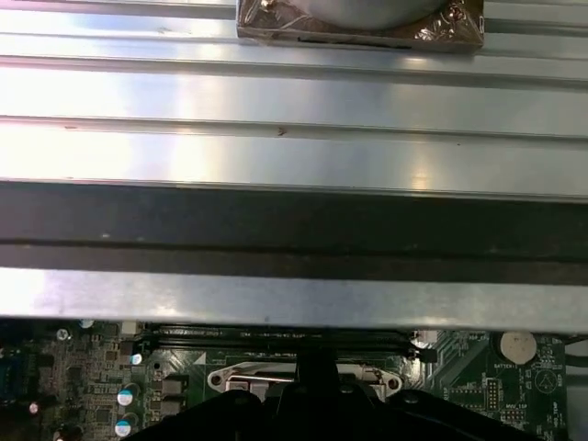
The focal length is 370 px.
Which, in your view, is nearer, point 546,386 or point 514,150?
point 546,386

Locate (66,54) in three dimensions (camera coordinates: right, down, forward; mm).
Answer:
(-142, -107, 227)

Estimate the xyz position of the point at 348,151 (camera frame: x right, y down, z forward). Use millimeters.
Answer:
(36, -47, 232)

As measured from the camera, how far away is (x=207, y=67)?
0.762ft

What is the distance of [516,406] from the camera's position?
195mm

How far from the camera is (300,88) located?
0.764ft

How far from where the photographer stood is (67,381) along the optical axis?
189 millimetres

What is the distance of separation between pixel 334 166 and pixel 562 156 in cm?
14.7

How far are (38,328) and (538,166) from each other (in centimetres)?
31.0

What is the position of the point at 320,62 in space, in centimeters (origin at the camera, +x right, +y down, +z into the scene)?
(1.8, -10.5, 23.6)

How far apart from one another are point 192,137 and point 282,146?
0.188 ft

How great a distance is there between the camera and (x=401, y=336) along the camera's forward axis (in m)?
0.193

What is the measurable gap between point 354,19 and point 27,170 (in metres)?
0.221

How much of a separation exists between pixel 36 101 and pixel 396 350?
25.8cm

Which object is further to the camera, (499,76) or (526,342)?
(499,76)

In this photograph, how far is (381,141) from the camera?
0.233 m

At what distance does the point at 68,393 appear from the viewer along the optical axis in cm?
18.8

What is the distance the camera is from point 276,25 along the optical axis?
0.748 feet

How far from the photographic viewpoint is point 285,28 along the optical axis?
228 mm

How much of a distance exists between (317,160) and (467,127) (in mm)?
99

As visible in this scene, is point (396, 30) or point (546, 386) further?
point (396, 30)
